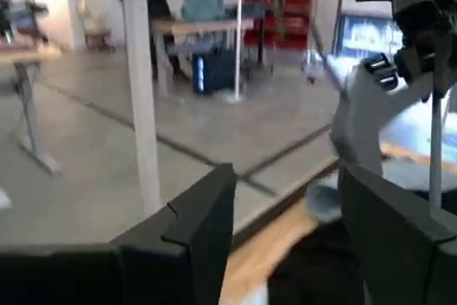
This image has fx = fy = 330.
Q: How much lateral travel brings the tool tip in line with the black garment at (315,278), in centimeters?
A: Right by 7.0 centimeters.
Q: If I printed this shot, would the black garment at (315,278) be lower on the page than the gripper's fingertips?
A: Yes.
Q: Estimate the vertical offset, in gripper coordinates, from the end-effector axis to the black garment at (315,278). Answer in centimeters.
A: Down by 32.5 centimeters.
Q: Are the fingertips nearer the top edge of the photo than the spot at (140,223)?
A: Yes.
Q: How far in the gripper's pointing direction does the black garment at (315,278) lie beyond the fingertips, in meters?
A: 0.285 meters.
